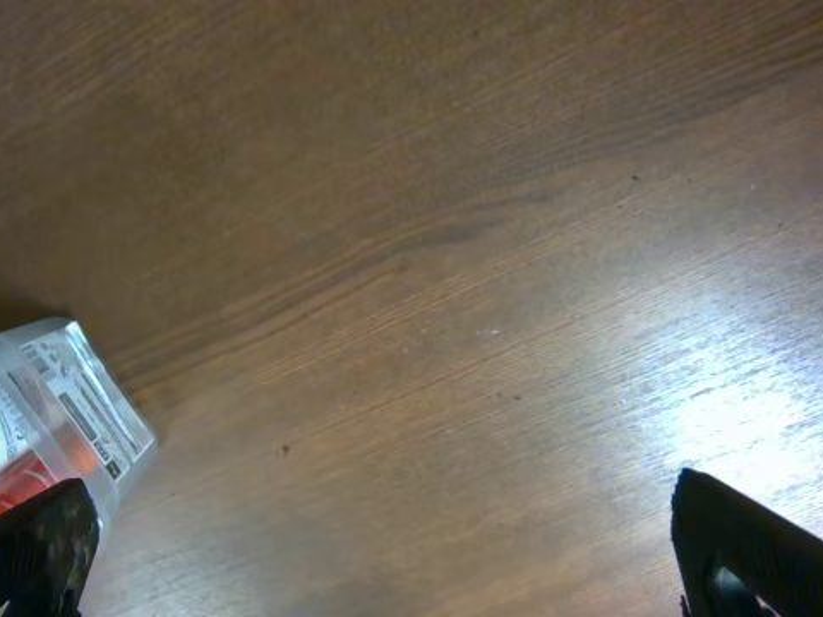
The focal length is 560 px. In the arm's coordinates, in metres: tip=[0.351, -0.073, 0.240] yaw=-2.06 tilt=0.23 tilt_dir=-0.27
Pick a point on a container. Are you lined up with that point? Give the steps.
Container: at (30, 371)
Spot straight below the gripper: (385, 282)
Offset right in the image: about -0.183 m
Offset up in the image: about -0.037 m
Image right, in the arm's axes = (cos(yaw), sin(yaw)) = (cos(-2.06), sin(-2.06)) = (-0.470, -0.883)
Image up, in the arm's axes = (-sin(yaw), cos(yaw)) = (0.883, -0.470)
Move = offset right * image right + offset up * image up = -0.183 * (-0.470, -0.883) + (-0.037) * (0.883, -0.470) = (0.053, 0.179) m
New position = tip + move = (0.351, -0.073) + (0.053, 0.179) = (0.404, 0.106) m
Length of the move = sqrt(0.053^2 + 0.179^2) = 0.187 m
Lined up (within 0.02 m)? 0.187 >= 0.02, so no
